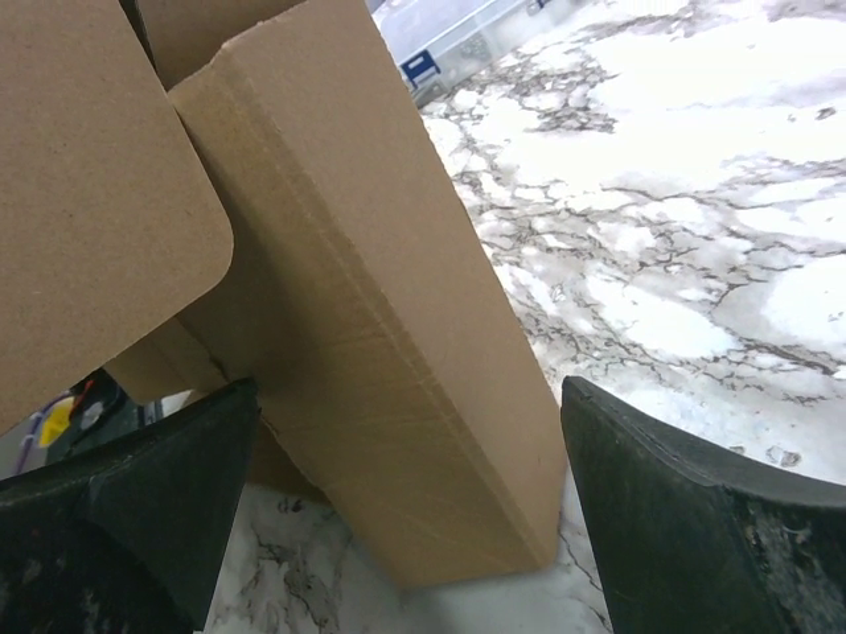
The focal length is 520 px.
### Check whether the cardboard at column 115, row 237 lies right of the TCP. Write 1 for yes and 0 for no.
0

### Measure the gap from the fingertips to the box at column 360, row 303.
The distance from the fingertips to the box at column 360, row 303 is 0.038m.

